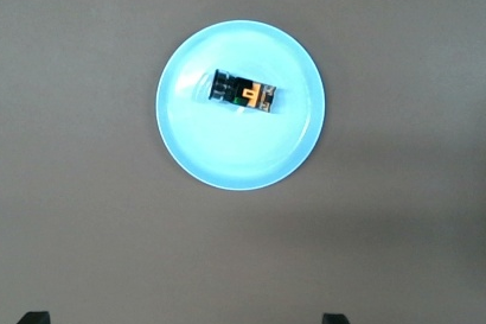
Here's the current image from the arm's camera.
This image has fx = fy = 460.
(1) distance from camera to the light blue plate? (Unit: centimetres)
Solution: Along the camera's viewing axis, the light blue plate is 53 cm out.
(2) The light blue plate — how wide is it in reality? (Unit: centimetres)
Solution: The light blue plate measures 19 cm across.
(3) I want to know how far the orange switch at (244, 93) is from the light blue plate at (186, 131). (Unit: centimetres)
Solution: A string stretched from the orange switch to the light blue plate would measure 9 cm.
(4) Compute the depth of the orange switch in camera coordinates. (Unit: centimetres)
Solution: The orange switch lies at roughly 48 cm from the camera.
